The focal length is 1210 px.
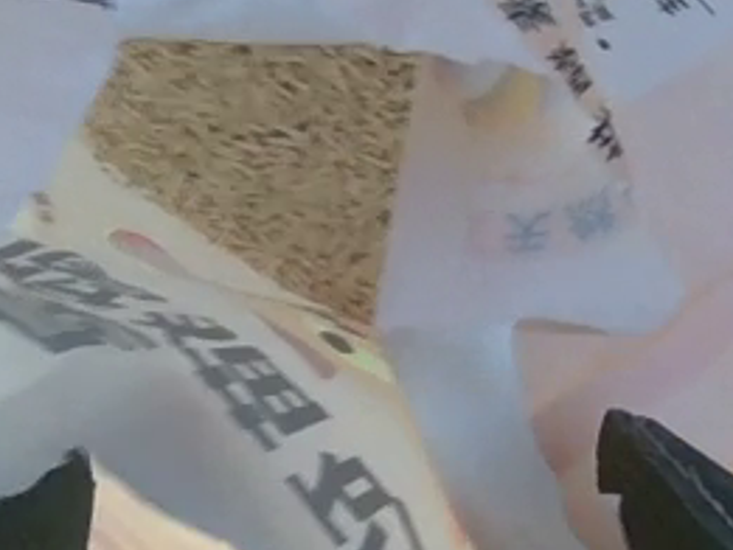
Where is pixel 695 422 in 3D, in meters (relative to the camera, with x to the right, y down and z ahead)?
(0.046, 0.021, 0.171)

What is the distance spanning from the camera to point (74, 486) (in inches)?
5.41

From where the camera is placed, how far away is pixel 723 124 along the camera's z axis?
0.19 meters

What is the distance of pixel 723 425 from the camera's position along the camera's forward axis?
0.581 feet

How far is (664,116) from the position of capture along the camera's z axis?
186mm

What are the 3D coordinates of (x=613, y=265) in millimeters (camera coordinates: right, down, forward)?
(30, -1, 146)

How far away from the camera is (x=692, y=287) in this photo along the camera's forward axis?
0.558 feet

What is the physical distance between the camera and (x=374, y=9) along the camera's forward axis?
11.9 centimetres

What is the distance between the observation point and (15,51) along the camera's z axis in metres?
0.11

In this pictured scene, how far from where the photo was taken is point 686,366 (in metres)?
0.17

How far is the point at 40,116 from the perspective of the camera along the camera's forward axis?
10.4 cm
